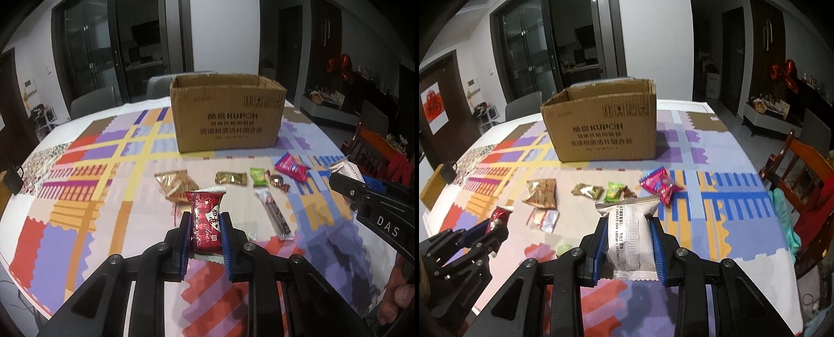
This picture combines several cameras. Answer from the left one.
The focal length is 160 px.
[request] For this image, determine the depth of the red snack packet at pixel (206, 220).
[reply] Approximately 10.2cm.
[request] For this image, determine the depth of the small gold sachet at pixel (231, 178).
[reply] Approximately 28.9cm.
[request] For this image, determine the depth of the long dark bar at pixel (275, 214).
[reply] Approximately 22.3cm.
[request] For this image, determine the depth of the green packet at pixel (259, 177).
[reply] Approximately 28.2cm.
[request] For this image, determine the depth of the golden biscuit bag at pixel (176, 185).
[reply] Approximately 24.4cm.
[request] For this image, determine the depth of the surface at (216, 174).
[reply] Approximately 30.1cm.
